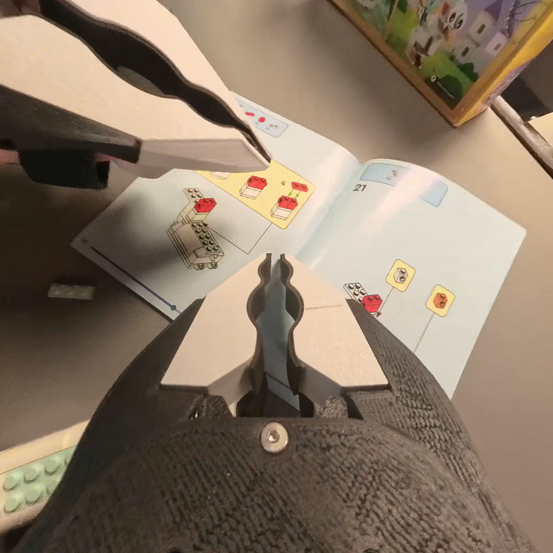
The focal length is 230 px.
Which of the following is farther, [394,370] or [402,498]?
[394,370]

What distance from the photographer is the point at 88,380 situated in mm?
131

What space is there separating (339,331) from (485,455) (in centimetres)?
13.6

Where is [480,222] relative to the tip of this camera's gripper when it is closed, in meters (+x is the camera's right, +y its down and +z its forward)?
(0.152, -0.027, 0.019)

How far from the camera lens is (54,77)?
69 mm

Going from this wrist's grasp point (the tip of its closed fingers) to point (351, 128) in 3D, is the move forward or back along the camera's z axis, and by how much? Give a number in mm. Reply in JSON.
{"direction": "forward", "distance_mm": 38}

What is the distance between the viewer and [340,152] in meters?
0.183

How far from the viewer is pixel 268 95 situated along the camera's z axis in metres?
0.196

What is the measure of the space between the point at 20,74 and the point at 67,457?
14.3 cm

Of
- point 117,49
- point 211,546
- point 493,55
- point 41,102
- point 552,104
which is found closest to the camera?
point 211,546

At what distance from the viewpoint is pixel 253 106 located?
0.191m

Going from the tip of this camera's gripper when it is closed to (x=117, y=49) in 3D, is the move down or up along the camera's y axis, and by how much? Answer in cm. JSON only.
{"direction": "up", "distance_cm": 7.2}

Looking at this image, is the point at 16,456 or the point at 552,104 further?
the point at 552,104

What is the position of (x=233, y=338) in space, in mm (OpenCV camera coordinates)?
(-15, 21, 79)

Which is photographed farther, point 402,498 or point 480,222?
point 480,222

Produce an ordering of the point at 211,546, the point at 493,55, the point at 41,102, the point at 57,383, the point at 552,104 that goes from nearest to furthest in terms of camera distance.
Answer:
1. the point at 211,546
2. the point at 41,102
3. the point at 57,383
4. the point at 493,55
5. the point at 552,104

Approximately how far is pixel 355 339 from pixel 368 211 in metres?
0.117

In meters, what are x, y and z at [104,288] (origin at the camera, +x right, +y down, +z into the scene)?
(-0.108, 0.007, 0.146)

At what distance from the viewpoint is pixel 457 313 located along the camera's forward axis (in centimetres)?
15.2

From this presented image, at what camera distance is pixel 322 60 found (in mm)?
210

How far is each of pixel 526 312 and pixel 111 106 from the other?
0.250 meters

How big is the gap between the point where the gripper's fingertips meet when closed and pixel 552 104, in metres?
0.304

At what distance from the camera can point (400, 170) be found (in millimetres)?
172

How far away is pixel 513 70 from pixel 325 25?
0.164 meters

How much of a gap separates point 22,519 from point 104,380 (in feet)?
0.182

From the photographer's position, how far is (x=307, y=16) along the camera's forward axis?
0.738 ft

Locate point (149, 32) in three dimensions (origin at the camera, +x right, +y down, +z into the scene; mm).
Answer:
(-47, -91, 86)
